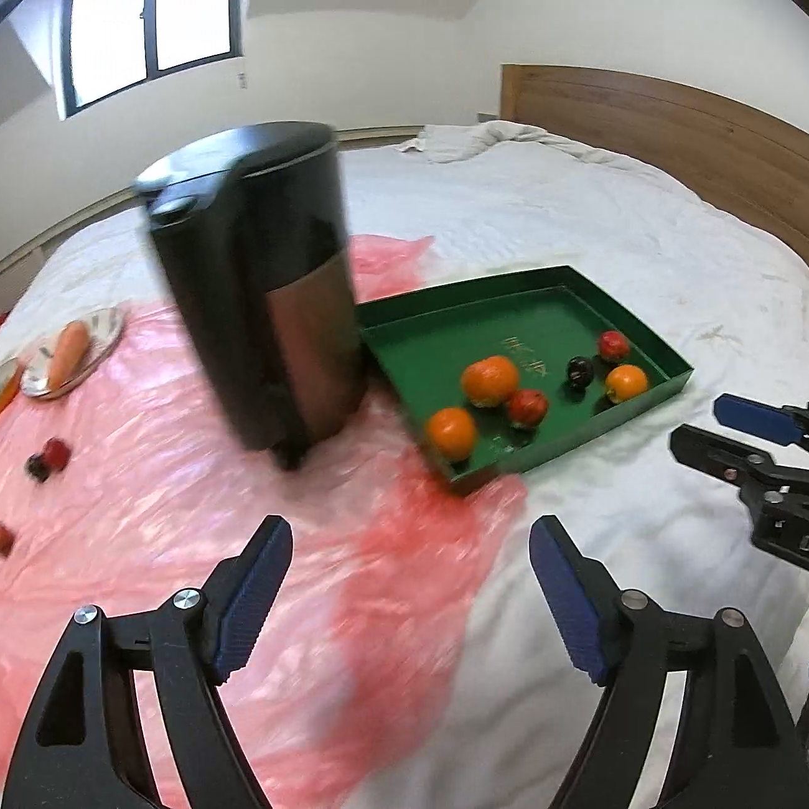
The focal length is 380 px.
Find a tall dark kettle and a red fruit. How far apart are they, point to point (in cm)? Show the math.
Tall dark kettle: at (247, 226), depth ≈ 15.9 cm
Red fruit: at (528, 408), depth ≈ 28.3 cm
Gap across the image ≈ 19.2 cm
Depth gap = 28.3 − 15.9 = 12.4 cm
Total distance = √(gap across the image² + depth gap²) = √(19.2² + 12.4²) = 22.9 cm
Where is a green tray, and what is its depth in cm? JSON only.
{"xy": [541, 318], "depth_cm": 40.9}
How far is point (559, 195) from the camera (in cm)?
74.5
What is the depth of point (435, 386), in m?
0.34
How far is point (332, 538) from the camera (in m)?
0.23
